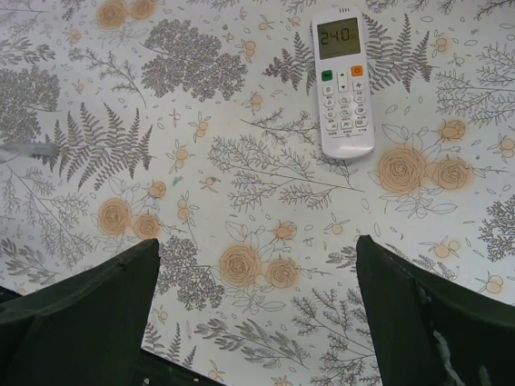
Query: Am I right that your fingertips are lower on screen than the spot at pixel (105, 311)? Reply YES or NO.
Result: NO
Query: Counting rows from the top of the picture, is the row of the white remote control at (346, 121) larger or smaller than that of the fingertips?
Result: smaller
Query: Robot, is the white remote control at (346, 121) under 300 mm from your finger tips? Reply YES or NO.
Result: YES
